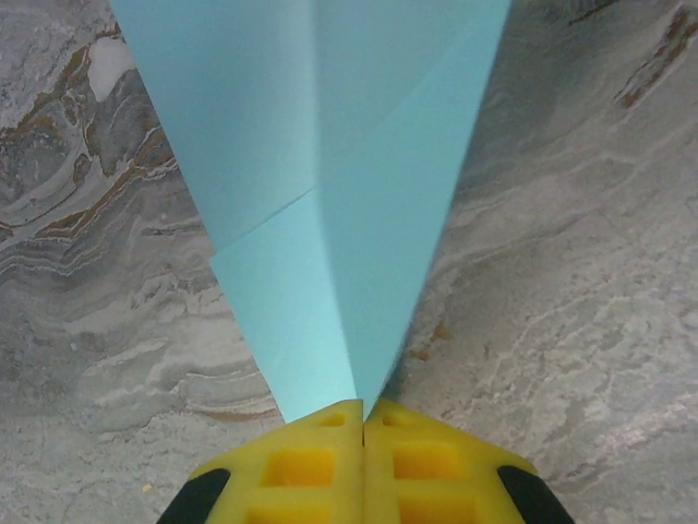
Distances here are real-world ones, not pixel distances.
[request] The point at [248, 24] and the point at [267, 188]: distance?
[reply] approx. 46 mm
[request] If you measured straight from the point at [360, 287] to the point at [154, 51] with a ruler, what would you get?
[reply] approx. 96 mm
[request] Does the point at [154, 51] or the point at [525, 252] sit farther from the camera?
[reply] the point at [154, 51]
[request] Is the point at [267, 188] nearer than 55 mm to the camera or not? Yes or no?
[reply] no
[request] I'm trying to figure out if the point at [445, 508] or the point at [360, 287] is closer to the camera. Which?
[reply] the point at [445, 508]
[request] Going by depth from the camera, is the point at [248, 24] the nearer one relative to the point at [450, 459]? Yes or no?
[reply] no
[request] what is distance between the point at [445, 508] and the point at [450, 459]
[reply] approx. 12 mm
